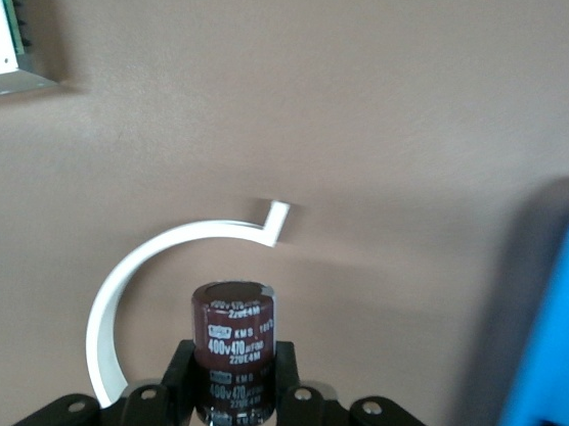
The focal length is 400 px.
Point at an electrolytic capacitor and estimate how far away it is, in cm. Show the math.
Pixel: (233, 351)
Edges: (195, 357), (274, 354)
Size in the image = √((274 − 195)² + (357 − 354)²) = 79 px
Actual size ≈ 2.8 cm
Depth = focal length × actual size / size in the image = 400 × 2.8 / 79 = 14.2 cm
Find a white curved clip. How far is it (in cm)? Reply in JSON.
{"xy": [110, 295], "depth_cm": 23.1}
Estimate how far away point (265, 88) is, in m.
0.230
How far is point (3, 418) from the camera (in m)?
0.275
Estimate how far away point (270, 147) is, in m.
0.236
